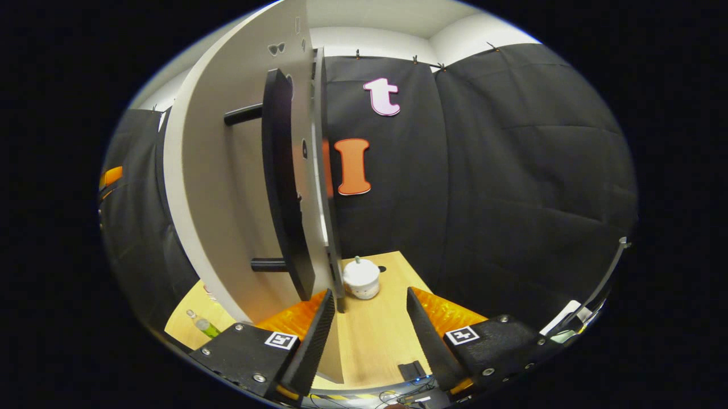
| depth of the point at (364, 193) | 955 millimetres |
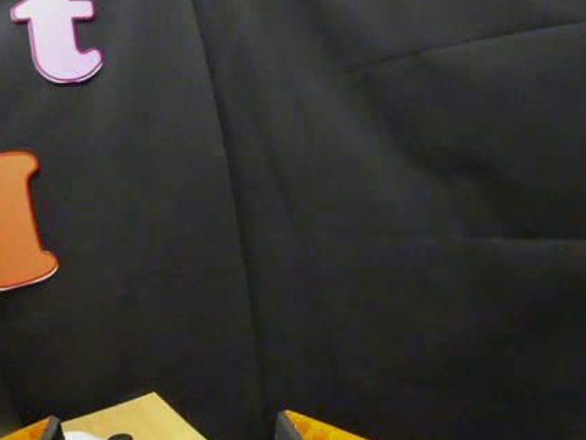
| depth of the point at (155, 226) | 1024 millimetres |
